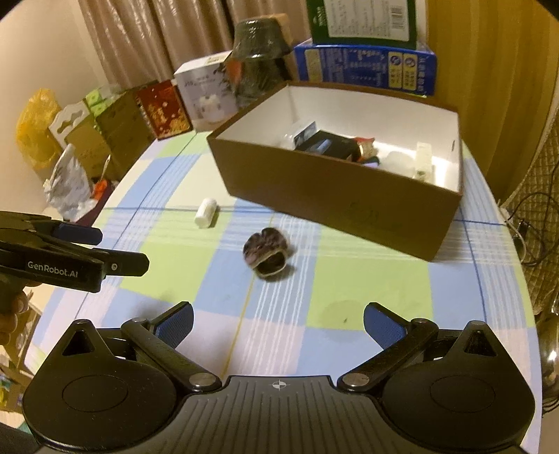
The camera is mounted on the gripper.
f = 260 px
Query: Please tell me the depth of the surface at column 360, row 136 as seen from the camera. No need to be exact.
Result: ~19 inches
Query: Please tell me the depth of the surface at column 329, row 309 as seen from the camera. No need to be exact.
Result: ~11 inches
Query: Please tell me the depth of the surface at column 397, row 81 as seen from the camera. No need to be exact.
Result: ~15 inches
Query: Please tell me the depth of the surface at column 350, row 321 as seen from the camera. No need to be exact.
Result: ~11 inches
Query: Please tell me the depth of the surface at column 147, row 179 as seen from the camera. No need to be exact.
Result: ~21 inches
